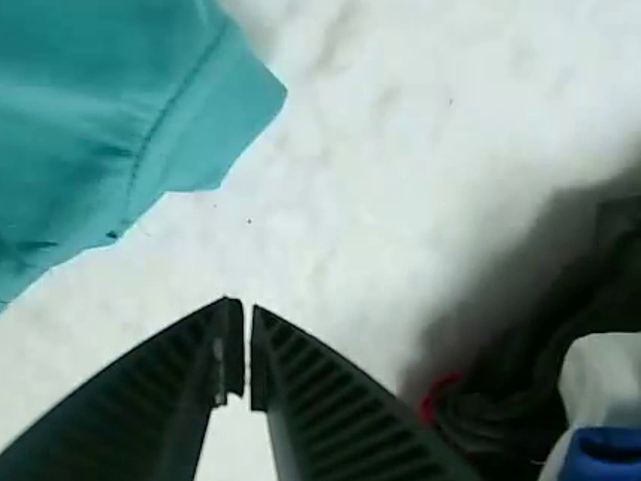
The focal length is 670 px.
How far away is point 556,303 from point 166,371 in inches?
5.38

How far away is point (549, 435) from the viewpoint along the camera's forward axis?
0.665 feet

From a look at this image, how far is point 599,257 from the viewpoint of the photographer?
0.202 metres

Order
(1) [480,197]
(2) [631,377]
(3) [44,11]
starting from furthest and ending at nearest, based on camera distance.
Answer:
(1) [480,197], (2) [631,377], (3) [44,11]

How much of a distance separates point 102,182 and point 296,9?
0.070 m

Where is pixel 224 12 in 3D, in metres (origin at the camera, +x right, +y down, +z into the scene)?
(-0.024, -0.056, 0.164)

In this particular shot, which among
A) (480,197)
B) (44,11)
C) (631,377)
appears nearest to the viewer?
(44,11)

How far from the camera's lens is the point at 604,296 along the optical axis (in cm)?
19.9

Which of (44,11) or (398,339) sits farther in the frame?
(398,339)

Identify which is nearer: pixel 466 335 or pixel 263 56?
pixel 263 56

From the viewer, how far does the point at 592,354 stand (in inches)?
7.46

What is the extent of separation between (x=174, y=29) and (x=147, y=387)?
0.090 m

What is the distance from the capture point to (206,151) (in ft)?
0.575

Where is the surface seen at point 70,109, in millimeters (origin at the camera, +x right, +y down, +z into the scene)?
(-62, -32, 163)

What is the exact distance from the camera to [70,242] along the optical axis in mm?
180

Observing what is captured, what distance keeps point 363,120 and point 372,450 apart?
121mm

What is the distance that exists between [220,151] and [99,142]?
31mm

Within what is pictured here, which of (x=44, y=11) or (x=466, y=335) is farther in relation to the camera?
(x=466, y=335)

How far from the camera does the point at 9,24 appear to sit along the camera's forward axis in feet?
0.509

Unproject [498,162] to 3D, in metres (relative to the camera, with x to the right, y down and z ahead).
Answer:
(0.053, -0.024, 0.206)

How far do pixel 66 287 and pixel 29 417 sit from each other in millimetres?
55

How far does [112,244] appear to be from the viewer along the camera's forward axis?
208mm

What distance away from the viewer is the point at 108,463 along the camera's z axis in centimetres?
8.8
